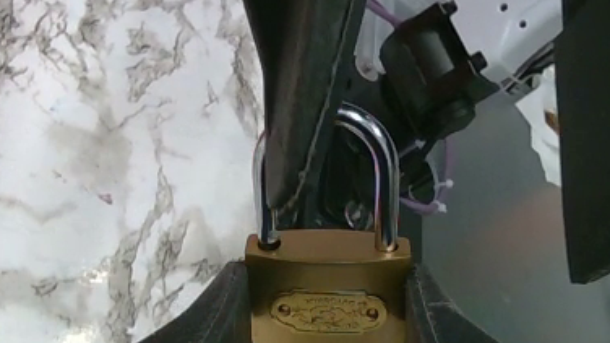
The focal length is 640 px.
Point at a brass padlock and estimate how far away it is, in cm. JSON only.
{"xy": [328, 288], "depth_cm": 14.0}
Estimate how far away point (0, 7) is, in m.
0.394
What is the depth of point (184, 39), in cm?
49.1
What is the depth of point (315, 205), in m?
0.502
